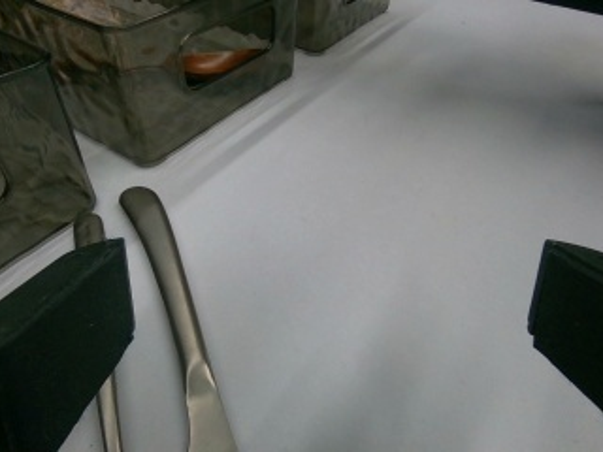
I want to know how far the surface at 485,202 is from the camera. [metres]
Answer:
It's roughly 0.230 m from the lens.
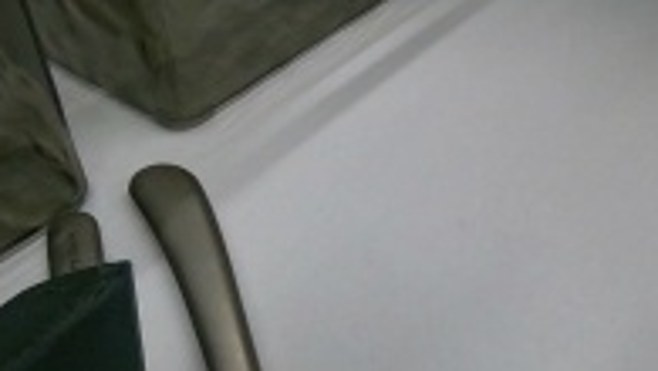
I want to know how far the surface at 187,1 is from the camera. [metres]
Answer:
It's roughly 0.217 m from the lens.
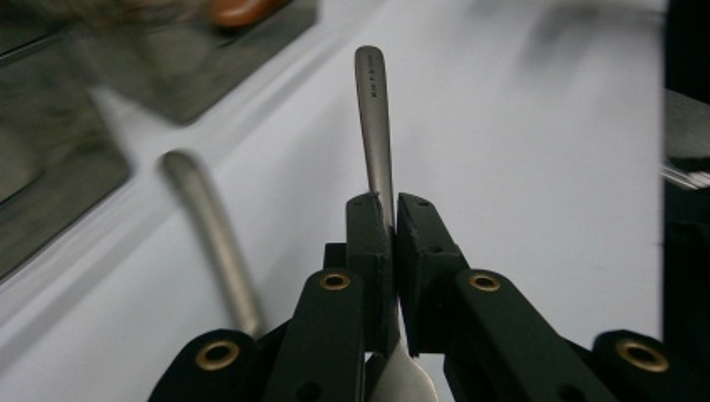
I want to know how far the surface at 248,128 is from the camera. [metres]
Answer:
It's roughly 0.211 m from the lens.
